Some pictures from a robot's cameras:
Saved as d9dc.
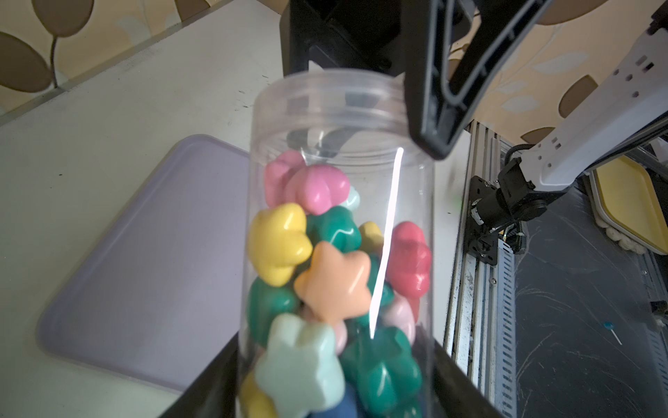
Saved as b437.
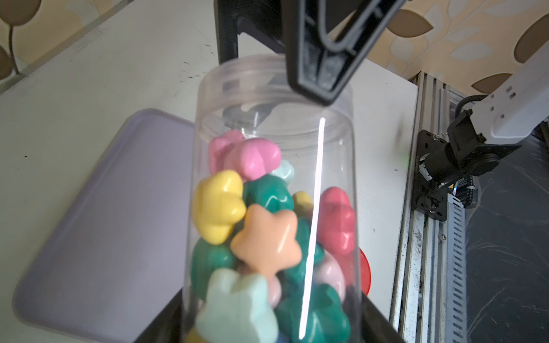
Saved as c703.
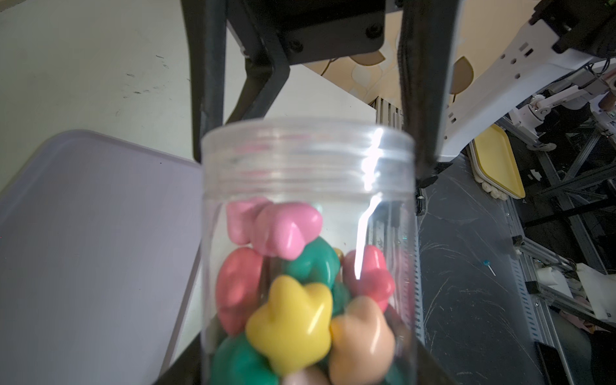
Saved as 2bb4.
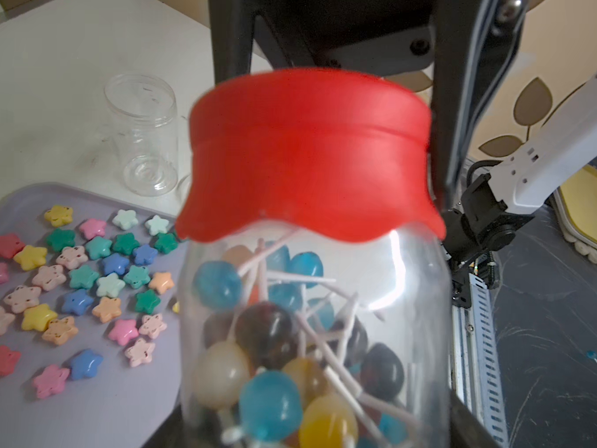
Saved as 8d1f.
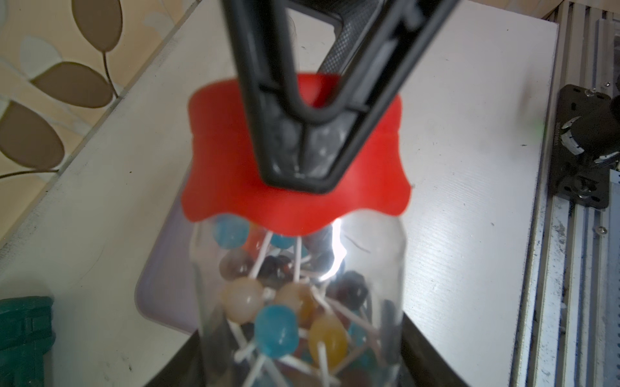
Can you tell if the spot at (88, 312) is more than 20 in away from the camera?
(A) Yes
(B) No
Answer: B
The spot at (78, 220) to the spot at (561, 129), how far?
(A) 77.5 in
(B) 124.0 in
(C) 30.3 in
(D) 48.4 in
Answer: C
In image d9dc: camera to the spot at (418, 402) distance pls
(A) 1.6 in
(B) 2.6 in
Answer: B
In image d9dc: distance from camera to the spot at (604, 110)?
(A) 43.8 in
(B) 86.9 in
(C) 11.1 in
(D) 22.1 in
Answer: C
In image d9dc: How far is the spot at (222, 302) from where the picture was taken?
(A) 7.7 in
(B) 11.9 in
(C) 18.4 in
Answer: B
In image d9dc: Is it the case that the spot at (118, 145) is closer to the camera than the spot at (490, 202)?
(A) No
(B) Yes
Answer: B
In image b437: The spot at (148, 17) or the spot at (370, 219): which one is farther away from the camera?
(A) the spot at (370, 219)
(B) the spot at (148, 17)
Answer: B
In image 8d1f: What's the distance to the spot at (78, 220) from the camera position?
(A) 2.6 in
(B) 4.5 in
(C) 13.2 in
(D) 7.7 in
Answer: C
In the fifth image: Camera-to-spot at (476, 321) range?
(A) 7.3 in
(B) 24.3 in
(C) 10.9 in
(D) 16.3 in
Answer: C
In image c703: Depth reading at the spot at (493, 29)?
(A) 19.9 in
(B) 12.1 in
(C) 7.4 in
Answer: A
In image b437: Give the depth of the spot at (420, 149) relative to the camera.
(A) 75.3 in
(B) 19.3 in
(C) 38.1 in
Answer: B
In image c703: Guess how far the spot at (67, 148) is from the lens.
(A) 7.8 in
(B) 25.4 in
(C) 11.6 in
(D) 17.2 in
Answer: C
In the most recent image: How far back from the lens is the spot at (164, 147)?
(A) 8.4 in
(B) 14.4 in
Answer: B
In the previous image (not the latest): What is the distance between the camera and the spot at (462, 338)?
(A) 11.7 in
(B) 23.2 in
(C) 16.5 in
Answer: C
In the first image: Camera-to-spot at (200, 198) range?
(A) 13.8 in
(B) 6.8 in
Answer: A
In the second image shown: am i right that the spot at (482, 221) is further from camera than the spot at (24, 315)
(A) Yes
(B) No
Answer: A
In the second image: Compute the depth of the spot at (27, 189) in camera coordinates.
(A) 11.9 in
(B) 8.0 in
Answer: A
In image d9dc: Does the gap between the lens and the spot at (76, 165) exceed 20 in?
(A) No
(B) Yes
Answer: A
